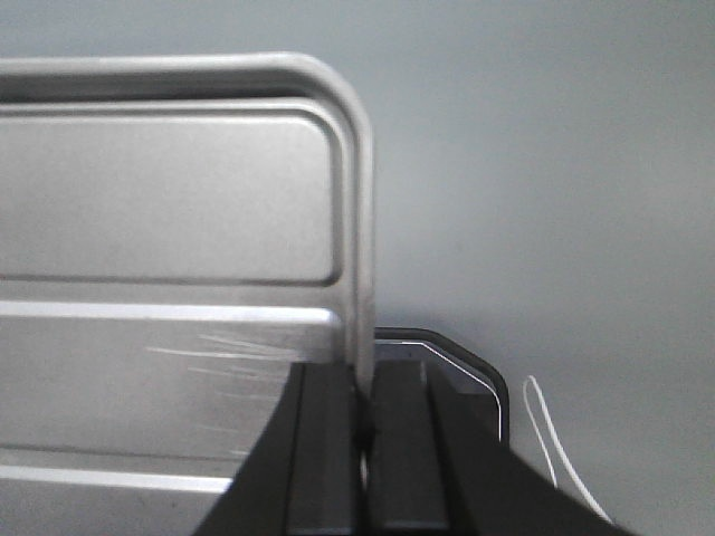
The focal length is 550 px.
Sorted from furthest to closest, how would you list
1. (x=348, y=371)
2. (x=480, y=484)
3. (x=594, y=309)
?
1. (x=594, y=309)
2. (x=348, y=371)
3. (x=480, y=484)

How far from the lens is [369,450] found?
4.04 inches

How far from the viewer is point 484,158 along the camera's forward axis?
94.9 centimetres

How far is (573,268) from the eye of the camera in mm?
913

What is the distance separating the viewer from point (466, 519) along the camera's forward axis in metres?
0.071

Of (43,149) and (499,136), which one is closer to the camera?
(43,149)

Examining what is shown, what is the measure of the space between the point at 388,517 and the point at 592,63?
3.363 feet

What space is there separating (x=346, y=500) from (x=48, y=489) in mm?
99

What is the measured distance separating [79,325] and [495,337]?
2.849ft

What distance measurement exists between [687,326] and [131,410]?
1117 mm

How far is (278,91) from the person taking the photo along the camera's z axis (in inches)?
4.94

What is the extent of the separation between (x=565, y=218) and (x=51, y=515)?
900 millimetres

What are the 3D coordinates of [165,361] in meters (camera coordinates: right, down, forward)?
(-0.041, 0.024, 0.120)

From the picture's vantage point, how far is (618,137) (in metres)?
0.933

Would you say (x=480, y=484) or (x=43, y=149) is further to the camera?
(x=43, y=149)

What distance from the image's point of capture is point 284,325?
116mm

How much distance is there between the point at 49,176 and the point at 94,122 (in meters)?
0.016

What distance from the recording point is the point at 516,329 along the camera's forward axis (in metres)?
0.911

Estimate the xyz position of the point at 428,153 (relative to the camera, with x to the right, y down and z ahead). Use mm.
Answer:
(128, -172, 988)

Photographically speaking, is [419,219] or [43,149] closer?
[43,149]

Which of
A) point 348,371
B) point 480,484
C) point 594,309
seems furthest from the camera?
point 594,309

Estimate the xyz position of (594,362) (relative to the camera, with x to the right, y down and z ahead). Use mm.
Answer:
(380, 181, 888)

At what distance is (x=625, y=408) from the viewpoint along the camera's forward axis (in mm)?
917
